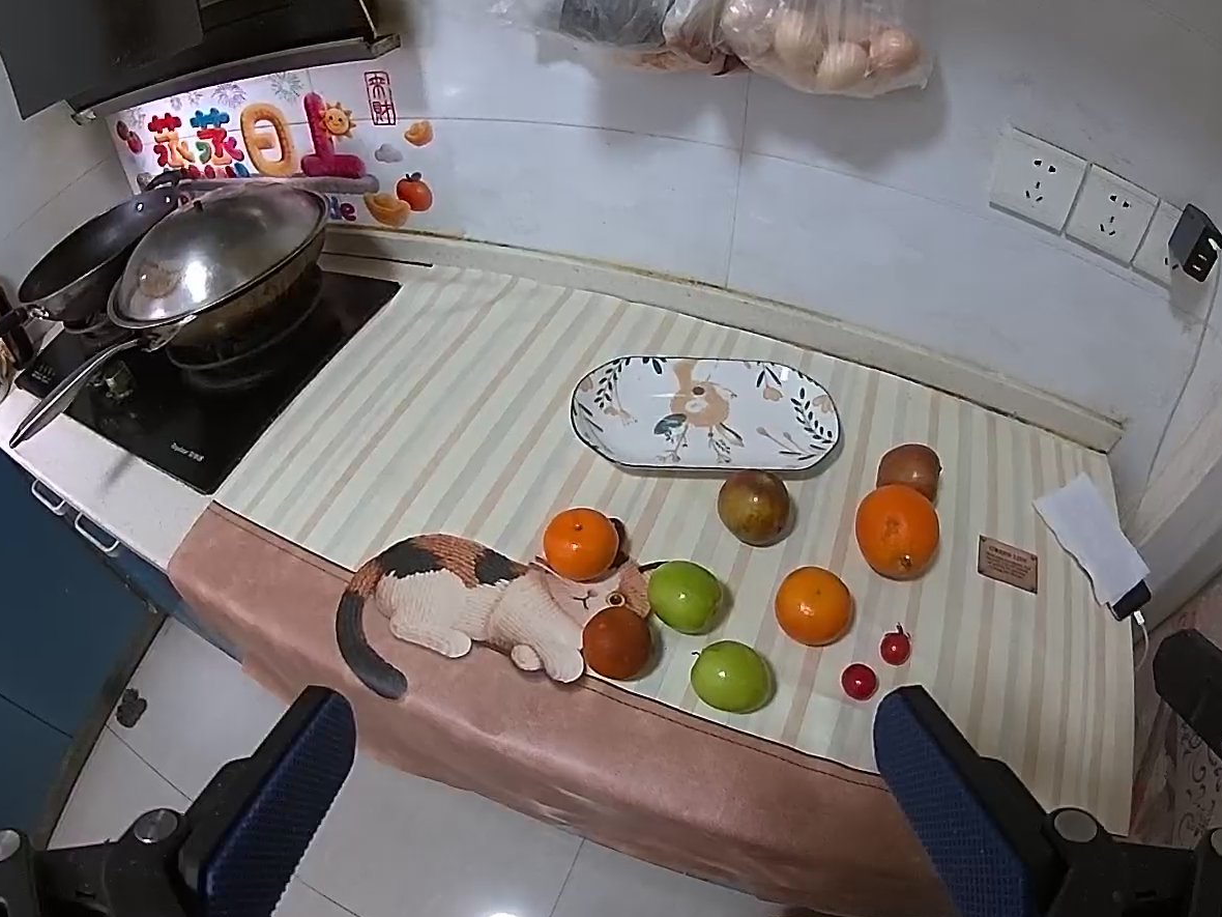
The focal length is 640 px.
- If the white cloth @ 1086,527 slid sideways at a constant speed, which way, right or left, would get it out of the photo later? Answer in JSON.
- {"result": "left"}
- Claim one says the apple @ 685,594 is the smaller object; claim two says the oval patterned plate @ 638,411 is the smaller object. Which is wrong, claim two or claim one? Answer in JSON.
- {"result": "claim two"}
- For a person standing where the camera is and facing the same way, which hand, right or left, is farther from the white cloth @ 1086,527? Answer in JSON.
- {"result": "left"}
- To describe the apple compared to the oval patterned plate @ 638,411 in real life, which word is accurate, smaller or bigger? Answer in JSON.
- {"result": "smaller"}
